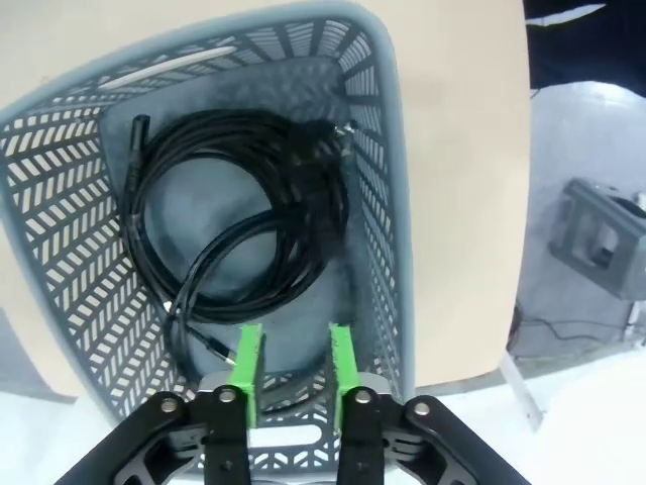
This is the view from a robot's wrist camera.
(1) Can you see whether the spot at pixel (531, 329) or the spot at pixel (101, 274) is farther from the camera?
Solution: the spot at pixel (531, 329)
(2) The spot at pixel (574, 149) vs the spot at pixel (372, 198), which is nearer the lens?
Solution: the spot at pixel (372, 198)
(3) Guess how far the spot at pixel (388, 186) is from the lens. Round it.
Solution: 16 centimeters
(4) The spot at pixel (444, 264) is how far from the camera? Round it.
Solution: 31 centimeters
(5) Estimate the real-world distance between the spot at pixel (388, 186) and the spot at pixel (372, 198). Round it.
Solution: 5 centimeters
